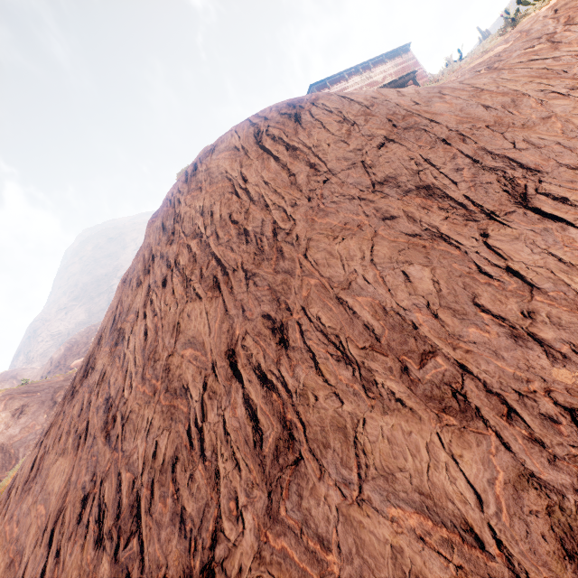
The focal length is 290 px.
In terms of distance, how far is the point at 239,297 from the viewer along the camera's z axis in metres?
4.66

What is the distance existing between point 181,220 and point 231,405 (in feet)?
15.8

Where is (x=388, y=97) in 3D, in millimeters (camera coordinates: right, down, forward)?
(1821, -3502, 5273)

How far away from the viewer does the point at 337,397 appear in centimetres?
317

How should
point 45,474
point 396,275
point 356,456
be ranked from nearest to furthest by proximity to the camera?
point 356,456, point 396,275, point 45,474

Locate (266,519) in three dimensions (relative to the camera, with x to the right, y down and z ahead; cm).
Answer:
(-22, 227, 284)

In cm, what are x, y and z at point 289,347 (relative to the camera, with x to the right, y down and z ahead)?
(1, 76, 376)

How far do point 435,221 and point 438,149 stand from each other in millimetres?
1321

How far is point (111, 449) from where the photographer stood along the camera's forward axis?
4.88 metres

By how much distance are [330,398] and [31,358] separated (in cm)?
9592

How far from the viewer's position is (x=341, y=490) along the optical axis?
2.69 metres

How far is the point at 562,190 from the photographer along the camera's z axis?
343 cm

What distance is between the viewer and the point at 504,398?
255cm

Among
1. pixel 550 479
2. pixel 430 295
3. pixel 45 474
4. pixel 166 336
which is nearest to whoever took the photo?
pixel 550 479

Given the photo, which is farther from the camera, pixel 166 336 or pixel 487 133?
pixel 166 336

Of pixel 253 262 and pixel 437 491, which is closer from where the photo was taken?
pixel 437 491

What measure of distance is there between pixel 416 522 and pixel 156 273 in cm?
678

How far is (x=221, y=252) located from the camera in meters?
5.42

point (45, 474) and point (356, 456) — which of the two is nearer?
point (356, 456)

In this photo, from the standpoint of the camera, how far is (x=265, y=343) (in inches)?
156

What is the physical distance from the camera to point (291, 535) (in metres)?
2.65

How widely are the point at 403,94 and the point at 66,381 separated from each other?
34.1m

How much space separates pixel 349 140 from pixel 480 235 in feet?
8.90
